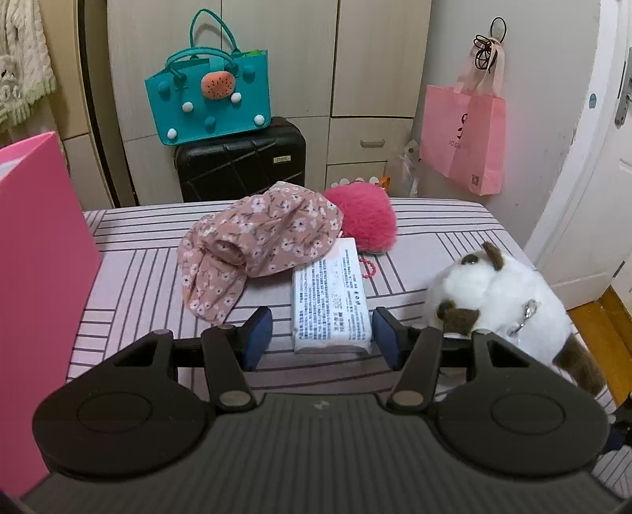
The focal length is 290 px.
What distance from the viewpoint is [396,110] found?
98.4 cm

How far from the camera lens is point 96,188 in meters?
0.901

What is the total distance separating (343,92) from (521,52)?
584 mm

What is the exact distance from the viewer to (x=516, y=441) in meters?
0.037

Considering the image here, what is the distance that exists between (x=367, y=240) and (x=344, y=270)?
0.129 feet

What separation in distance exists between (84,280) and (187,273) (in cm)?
9.0

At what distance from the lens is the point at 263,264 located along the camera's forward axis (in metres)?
0.155

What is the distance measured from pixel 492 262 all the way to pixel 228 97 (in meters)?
0.685

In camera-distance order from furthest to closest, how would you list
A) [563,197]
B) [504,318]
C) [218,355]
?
[563,197] > [504,318] > [218,355]

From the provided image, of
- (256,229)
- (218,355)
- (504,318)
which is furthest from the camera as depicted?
(256,229)

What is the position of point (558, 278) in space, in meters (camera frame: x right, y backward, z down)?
(0.803, -0.744, 0.116)

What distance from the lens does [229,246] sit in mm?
135

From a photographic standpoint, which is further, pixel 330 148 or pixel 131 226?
pixel 330 148

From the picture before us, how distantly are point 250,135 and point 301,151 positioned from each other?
0.143 metres

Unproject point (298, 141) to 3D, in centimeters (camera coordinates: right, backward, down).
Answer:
(-5.4, -74.8, -27.0)

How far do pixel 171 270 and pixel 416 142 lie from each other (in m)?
1.031

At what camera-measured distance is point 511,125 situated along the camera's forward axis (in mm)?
585

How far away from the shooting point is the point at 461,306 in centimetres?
12.2

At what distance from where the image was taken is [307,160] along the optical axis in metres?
1.027

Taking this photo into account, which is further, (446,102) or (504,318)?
(446,102)

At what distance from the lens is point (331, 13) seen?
2.275ft

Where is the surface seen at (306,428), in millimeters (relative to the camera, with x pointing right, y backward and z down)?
(-2, -48, 35)

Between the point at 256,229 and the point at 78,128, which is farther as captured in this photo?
the point at 78,128
